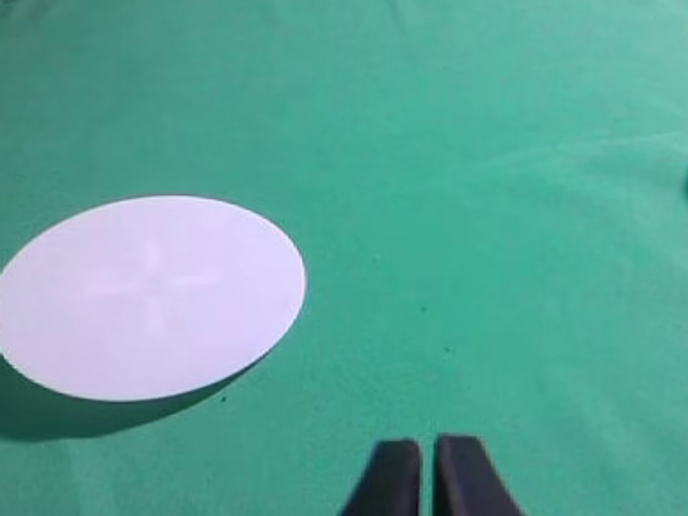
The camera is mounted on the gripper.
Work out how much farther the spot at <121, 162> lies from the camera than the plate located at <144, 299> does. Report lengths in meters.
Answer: 0.100
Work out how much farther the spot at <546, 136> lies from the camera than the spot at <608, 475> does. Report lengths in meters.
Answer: 0.150
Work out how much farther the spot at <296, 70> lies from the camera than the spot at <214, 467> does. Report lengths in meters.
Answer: 0.216
